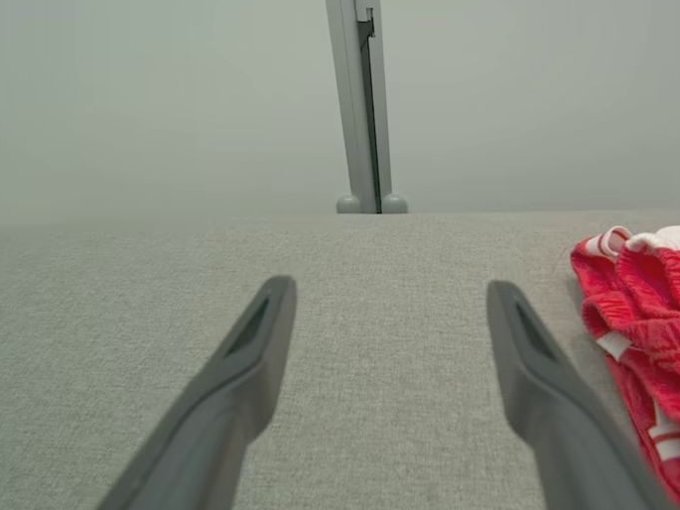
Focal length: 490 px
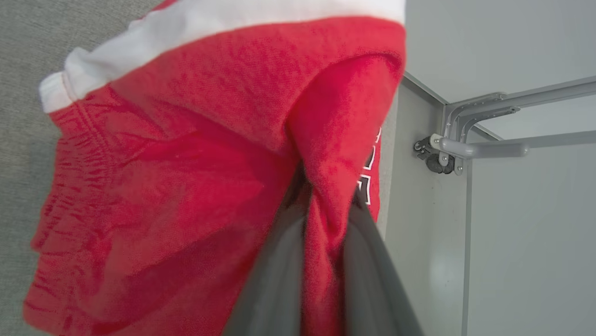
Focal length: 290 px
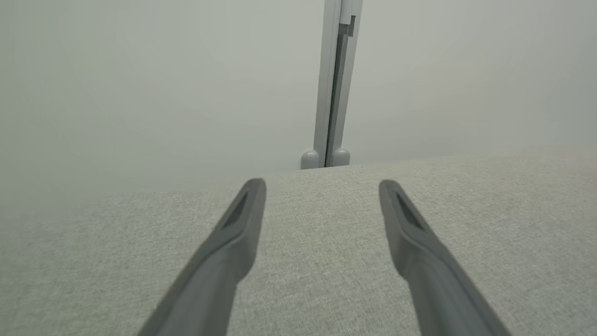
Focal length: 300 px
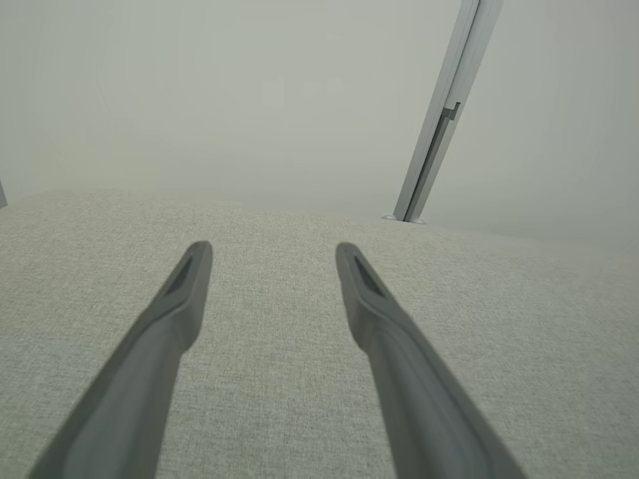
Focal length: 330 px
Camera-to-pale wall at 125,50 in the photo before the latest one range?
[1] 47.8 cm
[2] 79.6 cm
1
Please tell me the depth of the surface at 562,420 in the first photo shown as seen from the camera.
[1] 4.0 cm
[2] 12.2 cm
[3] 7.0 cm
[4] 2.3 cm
3
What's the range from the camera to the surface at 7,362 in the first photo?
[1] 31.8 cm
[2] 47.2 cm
1
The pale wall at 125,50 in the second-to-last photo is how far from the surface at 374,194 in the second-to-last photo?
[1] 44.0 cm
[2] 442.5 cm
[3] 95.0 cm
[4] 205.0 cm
1
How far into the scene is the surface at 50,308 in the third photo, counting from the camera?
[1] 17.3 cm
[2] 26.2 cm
1
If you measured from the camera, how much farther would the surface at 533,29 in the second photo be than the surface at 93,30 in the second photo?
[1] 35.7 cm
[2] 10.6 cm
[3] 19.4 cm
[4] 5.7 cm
1
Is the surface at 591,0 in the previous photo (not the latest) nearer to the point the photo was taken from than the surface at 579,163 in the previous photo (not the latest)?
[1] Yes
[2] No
2
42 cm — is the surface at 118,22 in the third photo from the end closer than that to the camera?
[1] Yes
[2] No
1
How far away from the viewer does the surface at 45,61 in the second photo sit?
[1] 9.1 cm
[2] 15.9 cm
2
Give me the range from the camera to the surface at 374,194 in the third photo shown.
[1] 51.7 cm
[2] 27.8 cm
2
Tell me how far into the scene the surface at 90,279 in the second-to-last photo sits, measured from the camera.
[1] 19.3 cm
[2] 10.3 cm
1
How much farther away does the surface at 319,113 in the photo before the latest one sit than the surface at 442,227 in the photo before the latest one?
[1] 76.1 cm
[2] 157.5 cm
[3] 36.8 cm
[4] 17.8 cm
3
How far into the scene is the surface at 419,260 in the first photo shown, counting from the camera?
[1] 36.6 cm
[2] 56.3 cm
1
